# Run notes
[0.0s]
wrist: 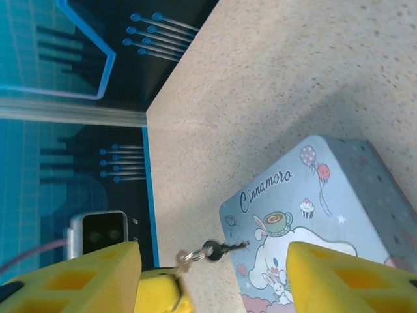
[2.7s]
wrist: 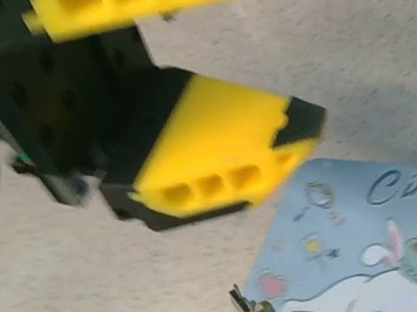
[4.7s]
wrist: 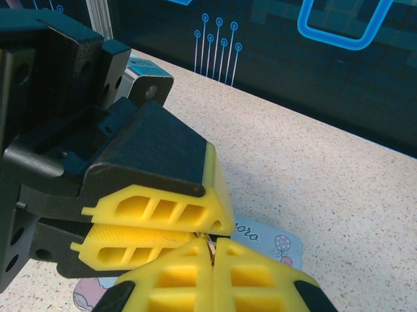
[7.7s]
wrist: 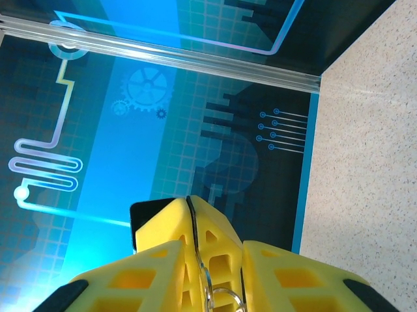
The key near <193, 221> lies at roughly 10.8 centimeters from the camera.
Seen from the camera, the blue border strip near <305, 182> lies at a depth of 70.0 centimeters.
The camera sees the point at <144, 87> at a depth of 75.6 centimeters.
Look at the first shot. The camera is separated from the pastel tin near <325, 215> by 19.6 centimeters.
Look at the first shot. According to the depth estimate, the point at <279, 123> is 33.9 centimeters from the camera.
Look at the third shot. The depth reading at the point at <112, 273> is 10.2 centimeters.
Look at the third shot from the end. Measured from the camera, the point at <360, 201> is 27.0 centimeters away.
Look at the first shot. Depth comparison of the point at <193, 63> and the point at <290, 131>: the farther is the point at <193, 63>.
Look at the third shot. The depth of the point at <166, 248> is 10.5 centimeters.
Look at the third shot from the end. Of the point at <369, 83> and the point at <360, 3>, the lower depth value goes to the point at <369, 83>.
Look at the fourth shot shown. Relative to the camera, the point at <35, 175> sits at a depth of 70.3 centimeters.
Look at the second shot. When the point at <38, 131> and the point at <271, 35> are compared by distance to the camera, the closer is the point at <38, 131>.
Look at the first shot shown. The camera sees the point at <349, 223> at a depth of 18.1 centimeters.
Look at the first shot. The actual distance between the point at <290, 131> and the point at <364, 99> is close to 9.5 centimeters.
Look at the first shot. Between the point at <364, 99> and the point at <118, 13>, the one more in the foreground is the point at <364, 99>.
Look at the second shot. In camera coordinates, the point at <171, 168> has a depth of 17.7 centimeters.
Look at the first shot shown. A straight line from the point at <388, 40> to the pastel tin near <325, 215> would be 16.9 centimeters long.
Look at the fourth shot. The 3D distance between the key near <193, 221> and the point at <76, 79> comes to 79.3 centimeters.
